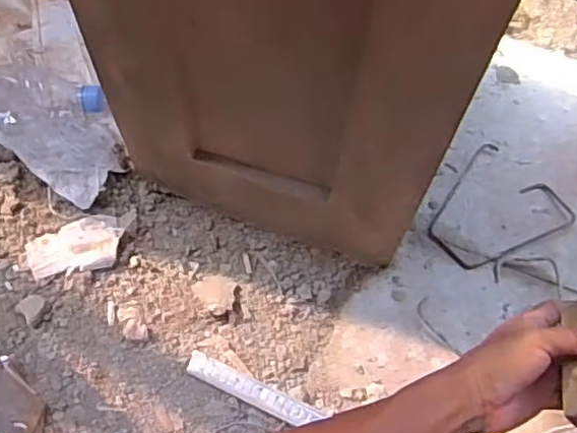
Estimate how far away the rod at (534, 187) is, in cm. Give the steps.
Edges: (474, 150), (572, 225)
Actual size ≈ 16.6 cm
Size in the image = √((572 − 474)² + (225 − 150)²) = 123 px
Focal length ≈ 640 px
Distance from the camera = focal length × actual size ÷ size in the image = 640 × 16.6 ÷ 123 = 86.4 cm
